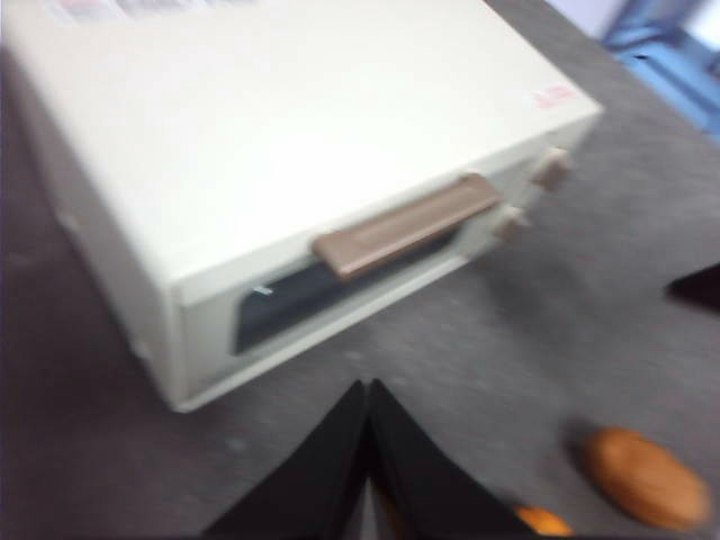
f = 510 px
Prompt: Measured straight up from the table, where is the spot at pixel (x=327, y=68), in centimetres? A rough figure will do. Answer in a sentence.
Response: The spot at pixel (x=327, y=68) is 21 cm above the table.

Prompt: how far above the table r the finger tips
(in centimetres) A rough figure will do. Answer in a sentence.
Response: To bring its tips level with the table, the hand must descend 29 cm.

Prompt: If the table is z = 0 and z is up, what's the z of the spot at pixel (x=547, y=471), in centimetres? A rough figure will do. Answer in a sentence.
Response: The spot at pixel (x=547, y=471) is 0 cm above the table.

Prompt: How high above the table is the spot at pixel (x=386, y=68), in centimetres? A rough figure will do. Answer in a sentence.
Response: The spot at pixel (x=386, y=68) is 21 cm above the table.

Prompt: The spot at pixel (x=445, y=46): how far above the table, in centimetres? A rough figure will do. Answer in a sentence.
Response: The spot at pixel (x=445, y=46) is 21 cm above the table.

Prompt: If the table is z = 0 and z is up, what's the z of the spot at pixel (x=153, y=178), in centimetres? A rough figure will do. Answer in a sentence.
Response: Measured up from the table, the spot at pixel (x=153, y=178) is at 20 cm.

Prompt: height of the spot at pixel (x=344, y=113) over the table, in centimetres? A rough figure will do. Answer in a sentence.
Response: Relative to the table, the height of the spot at pixel (x=344, y=113) is 21 cm.

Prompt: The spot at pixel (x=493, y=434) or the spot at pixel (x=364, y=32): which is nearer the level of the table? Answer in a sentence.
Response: The one that's lower is the spot at pixel (x=493, y=434).

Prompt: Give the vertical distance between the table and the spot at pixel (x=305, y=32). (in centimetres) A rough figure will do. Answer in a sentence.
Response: Relative to the table, the height of the spot at pixel (x=305, y=32) is 21 cm.

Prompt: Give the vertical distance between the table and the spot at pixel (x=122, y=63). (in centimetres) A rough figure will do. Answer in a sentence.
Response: The spot at pixel (x=122, y=63) is 21 cm above the table.

